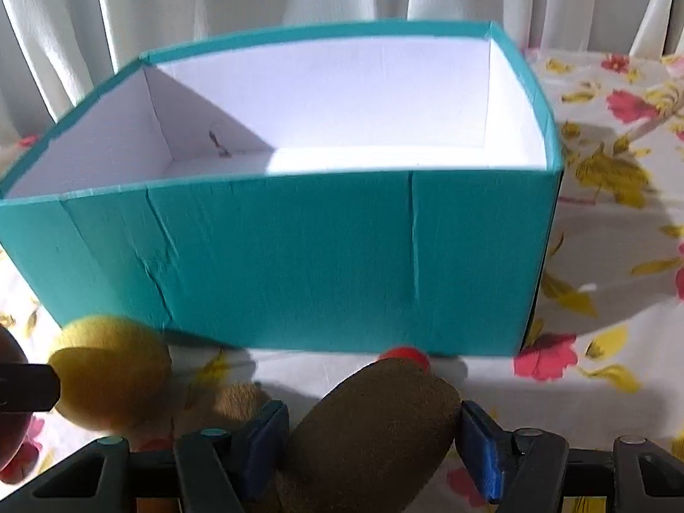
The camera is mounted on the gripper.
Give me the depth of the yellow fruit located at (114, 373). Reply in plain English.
I'd say 7.4 in.
